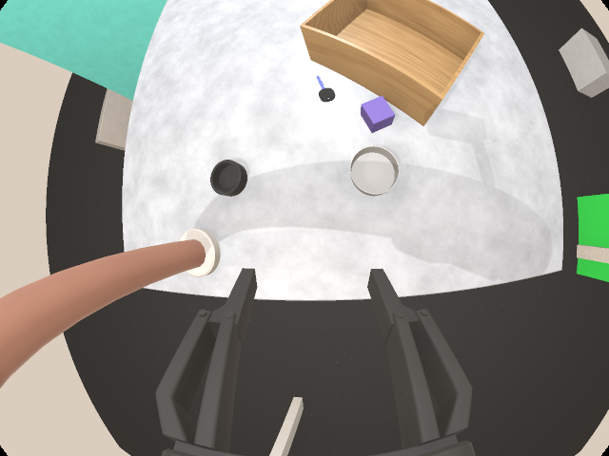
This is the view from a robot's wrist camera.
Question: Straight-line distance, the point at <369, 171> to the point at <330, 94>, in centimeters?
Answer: 15.1 centimeters

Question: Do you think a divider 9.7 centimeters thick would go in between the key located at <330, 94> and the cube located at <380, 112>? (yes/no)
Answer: no

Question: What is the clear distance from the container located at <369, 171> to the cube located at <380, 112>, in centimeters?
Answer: 3.2 centimeters

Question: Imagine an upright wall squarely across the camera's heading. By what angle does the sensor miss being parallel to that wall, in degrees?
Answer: 78°

